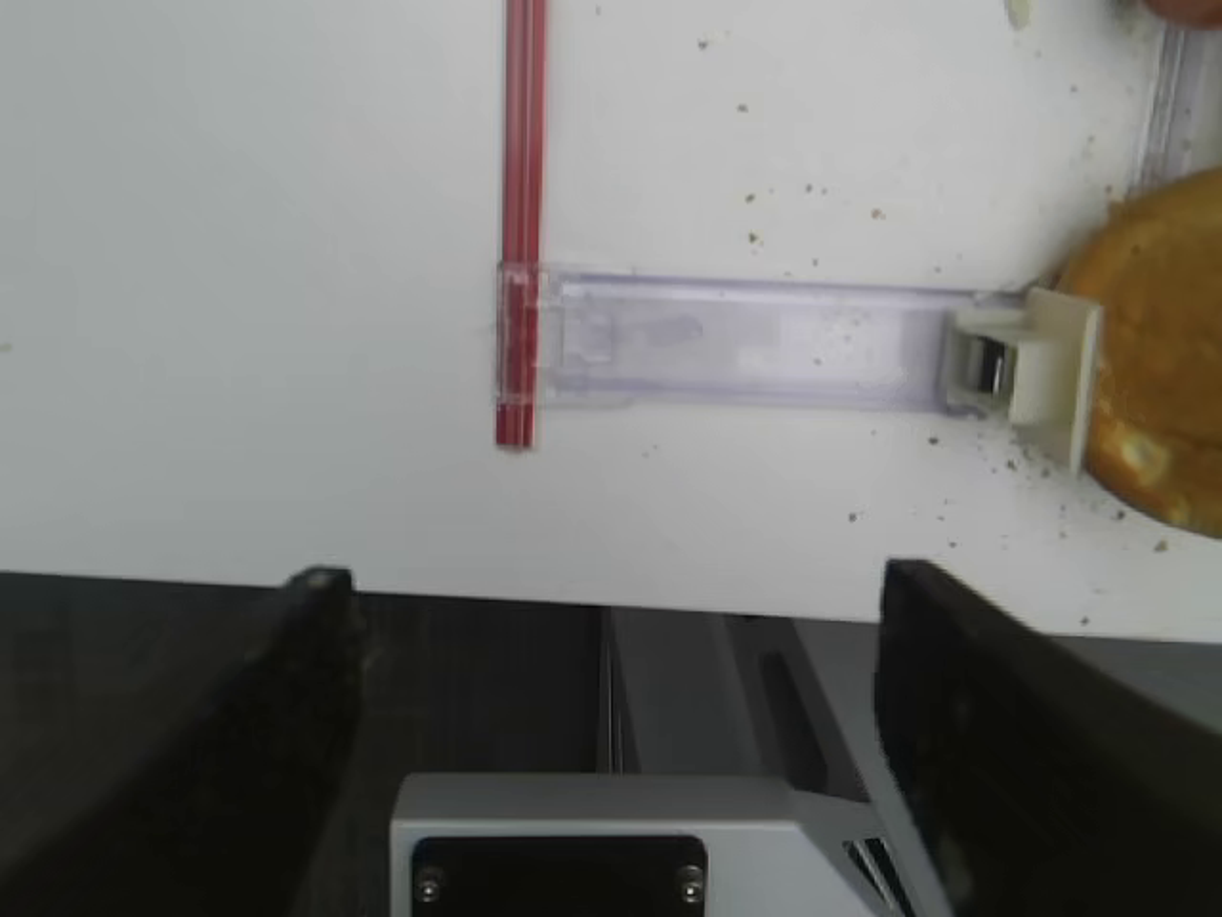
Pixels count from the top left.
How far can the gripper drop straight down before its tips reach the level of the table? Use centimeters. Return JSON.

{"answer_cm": 14.5}

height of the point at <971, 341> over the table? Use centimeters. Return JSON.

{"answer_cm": 1.8}

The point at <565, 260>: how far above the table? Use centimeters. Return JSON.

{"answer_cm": 0.0}

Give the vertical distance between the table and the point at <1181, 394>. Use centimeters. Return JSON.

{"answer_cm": 4.1}

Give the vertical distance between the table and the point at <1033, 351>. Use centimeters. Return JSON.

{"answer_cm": 4.7}

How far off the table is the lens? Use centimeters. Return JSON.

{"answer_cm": 25.7}

